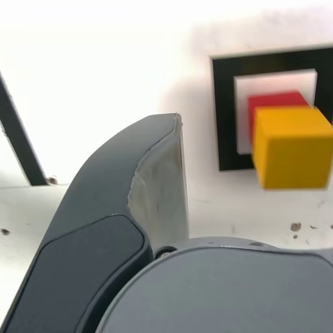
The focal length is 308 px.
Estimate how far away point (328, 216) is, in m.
0.31
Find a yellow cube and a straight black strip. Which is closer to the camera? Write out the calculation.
Yellow cube: at (293, 147), depth ≈ 18.2 cm
Straight black strip: at (1, 105), depth ≈ 26.3 cm
Comparison: 18.2 < 26.3
Answer: yellow cube
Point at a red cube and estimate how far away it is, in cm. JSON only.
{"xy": [275, 101], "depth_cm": 23.5}
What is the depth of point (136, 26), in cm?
22.4
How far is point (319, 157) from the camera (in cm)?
18.4
